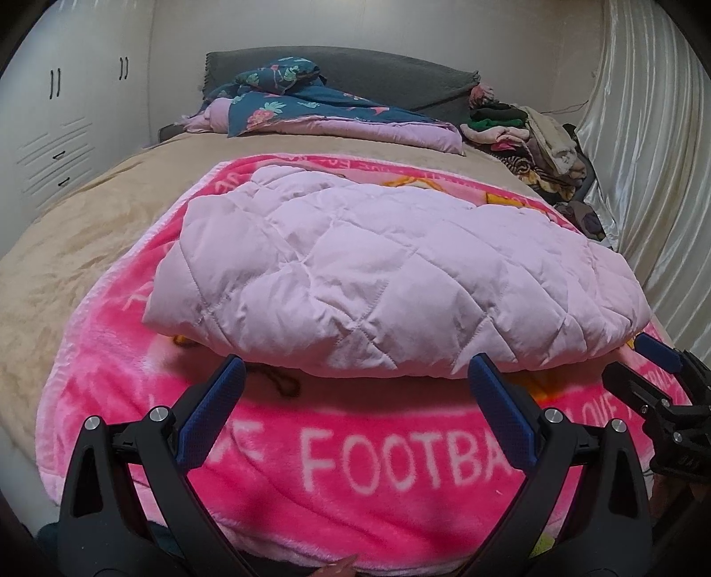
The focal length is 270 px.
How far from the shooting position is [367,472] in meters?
0.161

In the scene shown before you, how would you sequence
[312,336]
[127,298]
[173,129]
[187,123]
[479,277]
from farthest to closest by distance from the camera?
1. [173,129]
2. [187,123]
3. [127,298]
4. [479,277]
5. [312,336]

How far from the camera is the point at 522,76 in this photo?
159.1 cm

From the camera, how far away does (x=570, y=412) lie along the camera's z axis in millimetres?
199

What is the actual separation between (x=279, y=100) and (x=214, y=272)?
139.8 centimetres

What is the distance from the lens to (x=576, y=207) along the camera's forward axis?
4.447ft

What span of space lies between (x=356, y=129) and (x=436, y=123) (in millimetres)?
468

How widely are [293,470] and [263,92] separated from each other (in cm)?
165.1

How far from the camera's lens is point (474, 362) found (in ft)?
0.336

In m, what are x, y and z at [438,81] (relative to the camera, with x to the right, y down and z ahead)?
(0.649, -1.559, 1.635)

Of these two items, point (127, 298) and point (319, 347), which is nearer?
point (319, 347)

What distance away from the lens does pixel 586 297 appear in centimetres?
20.9

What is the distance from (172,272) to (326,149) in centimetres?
92.6

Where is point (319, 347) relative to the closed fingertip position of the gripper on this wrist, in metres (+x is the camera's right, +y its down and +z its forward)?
(-0.022, 0.006, 0.036)

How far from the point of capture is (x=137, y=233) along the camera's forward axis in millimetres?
388

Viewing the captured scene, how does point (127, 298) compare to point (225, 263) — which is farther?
point (127, 298)

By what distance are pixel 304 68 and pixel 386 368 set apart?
5.254ft

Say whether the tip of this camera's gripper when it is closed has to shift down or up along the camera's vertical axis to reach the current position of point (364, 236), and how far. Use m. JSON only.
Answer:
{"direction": "up", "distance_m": 0.070}

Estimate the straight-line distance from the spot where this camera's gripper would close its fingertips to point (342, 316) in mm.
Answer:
42

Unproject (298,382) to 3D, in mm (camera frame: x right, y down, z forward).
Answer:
(-47, 83, 212)

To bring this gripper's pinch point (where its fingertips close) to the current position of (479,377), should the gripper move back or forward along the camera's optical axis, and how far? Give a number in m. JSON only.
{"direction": "back", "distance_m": 0.034}

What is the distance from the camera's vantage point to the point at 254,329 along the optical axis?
0.525 feet

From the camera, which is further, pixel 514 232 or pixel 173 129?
pixel 173 129

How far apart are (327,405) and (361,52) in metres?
2.331

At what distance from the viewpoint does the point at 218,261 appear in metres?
0.167

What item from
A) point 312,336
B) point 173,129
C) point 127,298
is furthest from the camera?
point 173,129

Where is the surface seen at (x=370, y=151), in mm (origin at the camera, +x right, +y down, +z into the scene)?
(60, -513, 992)
